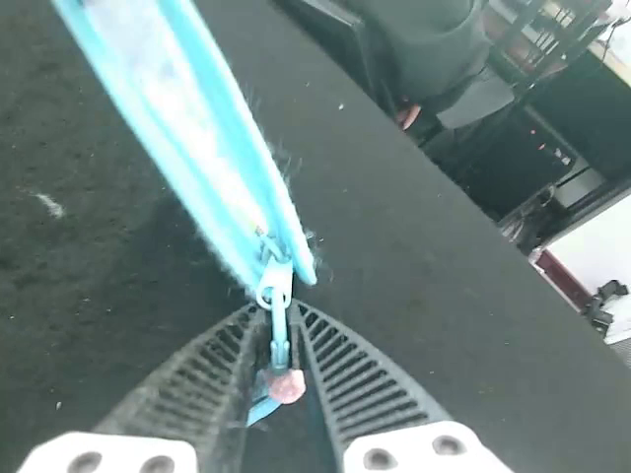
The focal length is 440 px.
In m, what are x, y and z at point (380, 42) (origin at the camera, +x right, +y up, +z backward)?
(0.070, 0.242, -0.555)

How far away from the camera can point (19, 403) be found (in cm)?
21.4

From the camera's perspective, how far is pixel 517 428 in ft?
1.06

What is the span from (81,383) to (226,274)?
100mm

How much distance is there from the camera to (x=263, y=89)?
38.9 centimetres

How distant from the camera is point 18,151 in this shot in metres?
0.27

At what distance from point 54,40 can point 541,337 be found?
44.7cm

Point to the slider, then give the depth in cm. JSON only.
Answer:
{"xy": [273, 286], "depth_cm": 13.8}

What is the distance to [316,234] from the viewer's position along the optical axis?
0.34m

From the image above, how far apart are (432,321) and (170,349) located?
7.48 inches

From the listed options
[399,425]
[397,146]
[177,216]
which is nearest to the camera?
[399,425]

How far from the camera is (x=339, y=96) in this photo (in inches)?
16.81

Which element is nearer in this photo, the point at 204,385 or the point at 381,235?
the point at 204,385

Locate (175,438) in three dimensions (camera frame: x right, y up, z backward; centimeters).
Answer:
(-2.8, -3.7, -8.3)

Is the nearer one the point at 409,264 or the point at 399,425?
the point at 399,425

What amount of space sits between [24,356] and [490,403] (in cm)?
29.6

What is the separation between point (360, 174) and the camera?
1.266ft

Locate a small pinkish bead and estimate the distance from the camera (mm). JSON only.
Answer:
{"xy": [287, 387], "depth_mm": 135}

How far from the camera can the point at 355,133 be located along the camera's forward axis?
16.12 inches
